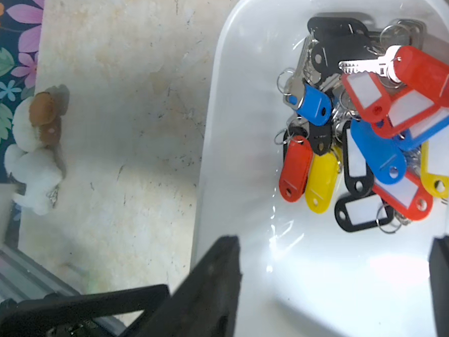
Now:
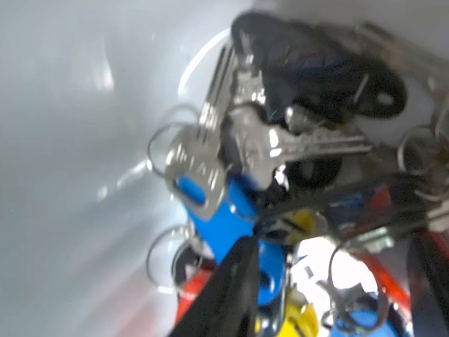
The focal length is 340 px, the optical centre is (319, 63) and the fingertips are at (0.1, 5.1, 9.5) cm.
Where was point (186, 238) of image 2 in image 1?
[290, 122]
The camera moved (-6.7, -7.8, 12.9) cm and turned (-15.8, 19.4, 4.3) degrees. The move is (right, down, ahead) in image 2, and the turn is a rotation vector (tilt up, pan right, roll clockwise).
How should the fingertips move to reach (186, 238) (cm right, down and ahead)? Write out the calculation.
In image 1: (290, 122)
Lens distortion: small
With the camera's turn undone = (290, 122) rotated by (15.8, -19.4, -4.3) degrees = (167, 35)
Shift in y = 35 - 238 = -203 px
Pixels from centre = 35 - 63 = -28 px
Depth = (focal length * move down - pixels from centre * move ahead) / shift = (340 * (-7.8) - (-28) * 12.9) / (-203) = (-2652 - (-361.2)) / (-203) = -2290.8 / (-203) = 11.3 cm
Right of the camera: about -4.5 cm
Down from the camera: about 5.4 cm
From the fingertips = (right, down, depth) - fingertips = (-4.5, 5.4, 11.3) - (0.1, 5.1, 9.5) = (-4.6, 0.3, 1.8) cm
Between the fingers? maybe
